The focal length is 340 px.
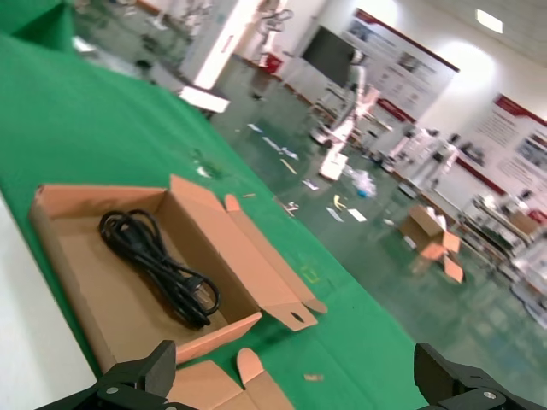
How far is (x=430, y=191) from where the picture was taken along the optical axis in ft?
15.856

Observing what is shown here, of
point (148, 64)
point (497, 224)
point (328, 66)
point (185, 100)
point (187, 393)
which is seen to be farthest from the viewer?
point (328, 66)

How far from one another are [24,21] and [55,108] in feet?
2.597

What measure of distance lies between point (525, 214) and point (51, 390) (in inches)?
201.81

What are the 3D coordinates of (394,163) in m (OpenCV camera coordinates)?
(1.794, -0.658, 5.038)

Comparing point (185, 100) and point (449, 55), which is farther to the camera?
point (449, 55)

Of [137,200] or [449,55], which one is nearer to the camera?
[137,200]

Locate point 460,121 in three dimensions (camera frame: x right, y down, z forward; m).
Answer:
(2.618, -1.211, 4.703)

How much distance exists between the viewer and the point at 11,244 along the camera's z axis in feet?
1.105

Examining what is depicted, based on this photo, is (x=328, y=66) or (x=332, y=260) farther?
(x=328, y=66)

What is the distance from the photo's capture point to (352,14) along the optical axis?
5.243 metres

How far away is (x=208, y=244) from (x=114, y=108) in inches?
17.88

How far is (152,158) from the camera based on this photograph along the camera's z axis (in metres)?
0.663

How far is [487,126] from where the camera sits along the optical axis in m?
4.537

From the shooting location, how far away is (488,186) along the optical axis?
4.539 m

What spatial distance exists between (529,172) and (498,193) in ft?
1.421

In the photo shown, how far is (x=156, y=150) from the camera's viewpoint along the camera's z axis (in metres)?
0.695

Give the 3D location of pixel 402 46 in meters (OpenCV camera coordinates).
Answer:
(1.891, -2.382, 4.920)

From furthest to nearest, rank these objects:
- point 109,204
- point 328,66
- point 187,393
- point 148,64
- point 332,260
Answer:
1. point 328,66
2. point 148,64
3. point 332,260
4. point 109,204
5. point 187,393

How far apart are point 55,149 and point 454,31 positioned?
5715 mm

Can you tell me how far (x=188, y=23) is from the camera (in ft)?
17.852

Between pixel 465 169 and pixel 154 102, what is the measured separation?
480.3 centimetres

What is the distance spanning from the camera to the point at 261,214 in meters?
0.762
